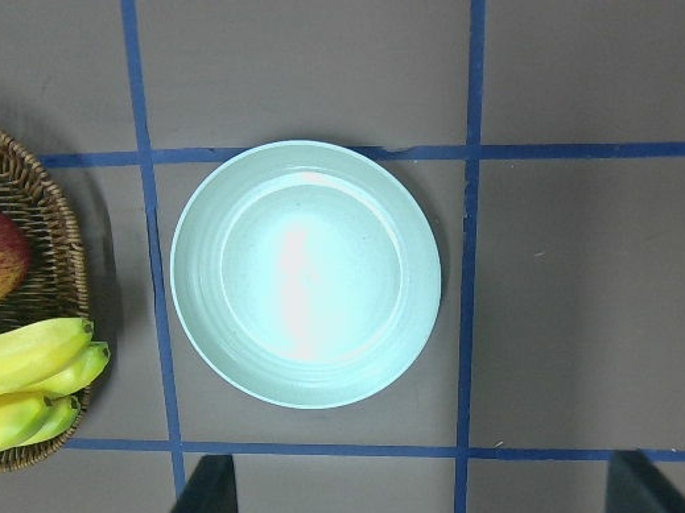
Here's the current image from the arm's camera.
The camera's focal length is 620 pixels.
### The gripper should point straight at the plate at (306, 272). How far must it move in each in-plane direction? Use a full sentence.
Centering the claw on the plate at (306, 272) means moving it 0.071 m left and 0.007 m up.

### Along the approach axis, how far is the plate at (306, 272) ahead of the jaws? Use a full sentence.
Moving straight along its axis, the tool tip reaches the level of the plate at (306, 272) after 0.310 m.

